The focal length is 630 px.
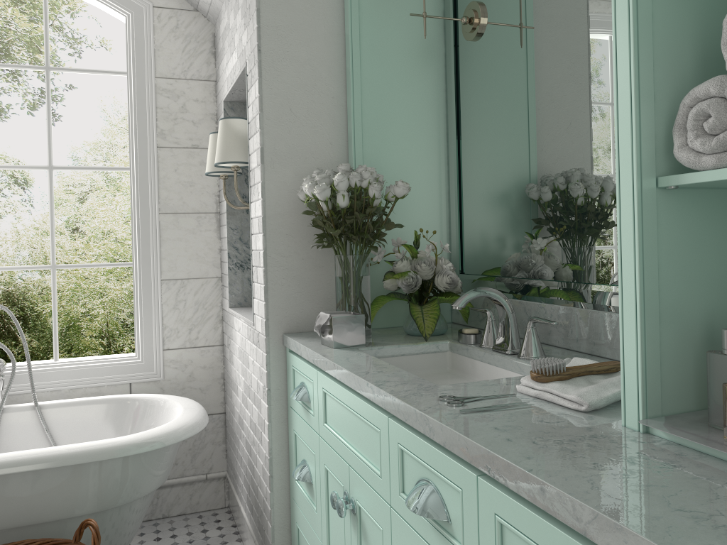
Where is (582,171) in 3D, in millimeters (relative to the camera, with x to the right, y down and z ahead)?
(656, -224, 1885)

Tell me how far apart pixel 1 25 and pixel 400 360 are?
307 inches

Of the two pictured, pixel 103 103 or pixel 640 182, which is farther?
pixel 103 103

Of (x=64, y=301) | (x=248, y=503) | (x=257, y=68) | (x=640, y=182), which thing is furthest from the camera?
(x=64, y=301)

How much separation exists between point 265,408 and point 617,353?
53.5 inches

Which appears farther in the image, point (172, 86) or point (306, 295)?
point (172, 86)

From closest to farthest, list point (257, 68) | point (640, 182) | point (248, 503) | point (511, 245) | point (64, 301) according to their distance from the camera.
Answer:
point (640, 182)
point (511, 245)
point (257, 68)
point (248, 503)
point (64, 301)

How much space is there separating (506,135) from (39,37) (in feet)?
24.7

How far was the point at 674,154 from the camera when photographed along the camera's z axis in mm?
1071

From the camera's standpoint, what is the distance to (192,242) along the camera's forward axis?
352 cm

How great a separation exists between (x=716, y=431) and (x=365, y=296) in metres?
1.37

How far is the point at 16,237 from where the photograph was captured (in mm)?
7730

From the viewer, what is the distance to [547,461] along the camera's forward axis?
0.98 m

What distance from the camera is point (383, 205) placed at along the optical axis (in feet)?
8.37

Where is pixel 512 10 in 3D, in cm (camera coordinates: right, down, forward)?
(52, -82, 220)

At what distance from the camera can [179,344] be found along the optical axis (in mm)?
3492

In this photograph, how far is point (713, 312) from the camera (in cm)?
117

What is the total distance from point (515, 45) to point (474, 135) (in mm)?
395

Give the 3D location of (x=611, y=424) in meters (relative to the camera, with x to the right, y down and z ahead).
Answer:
(0.46, 0.33, 1.17)

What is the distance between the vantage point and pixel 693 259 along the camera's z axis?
1.15m

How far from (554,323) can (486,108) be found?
38.5 inches

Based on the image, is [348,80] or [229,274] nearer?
[348,80]

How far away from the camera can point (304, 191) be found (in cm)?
229
